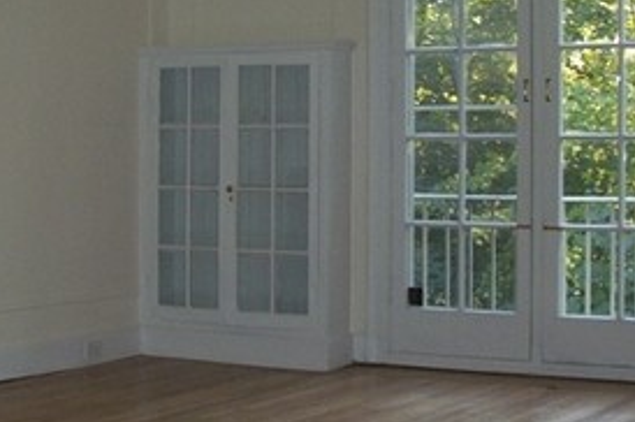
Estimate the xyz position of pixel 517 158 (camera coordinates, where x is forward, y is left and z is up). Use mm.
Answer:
(8026, -981, 260)

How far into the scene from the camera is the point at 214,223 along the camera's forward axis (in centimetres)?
846

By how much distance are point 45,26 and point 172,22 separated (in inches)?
44.8

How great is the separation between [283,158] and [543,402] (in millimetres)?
1891

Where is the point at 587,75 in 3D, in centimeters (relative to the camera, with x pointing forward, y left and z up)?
(790, -130, 66)

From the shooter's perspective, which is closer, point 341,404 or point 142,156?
point 341,404

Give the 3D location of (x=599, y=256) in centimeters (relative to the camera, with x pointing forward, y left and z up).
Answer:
(791, -135, -21)

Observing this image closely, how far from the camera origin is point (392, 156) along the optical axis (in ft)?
27.2

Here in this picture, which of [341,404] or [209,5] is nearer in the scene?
[341,404]

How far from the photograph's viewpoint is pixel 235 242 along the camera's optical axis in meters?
8.37

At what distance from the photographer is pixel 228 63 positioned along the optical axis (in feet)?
27.4

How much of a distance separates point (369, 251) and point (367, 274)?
0.40ft

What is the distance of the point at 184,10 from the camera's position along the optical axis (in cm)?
876

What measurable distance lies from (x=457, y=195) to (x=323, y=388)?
127 cm

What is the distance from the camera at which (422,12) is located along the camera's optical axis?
8260 mm

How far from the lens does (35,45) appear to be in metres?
7.74

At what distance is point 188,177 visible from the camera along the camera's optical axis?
8494mm

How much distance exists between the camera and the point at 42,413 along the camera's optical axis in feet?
21.9

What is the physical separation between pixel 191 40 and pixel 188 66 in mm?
340

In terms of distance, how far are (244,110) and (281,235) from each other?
68cm
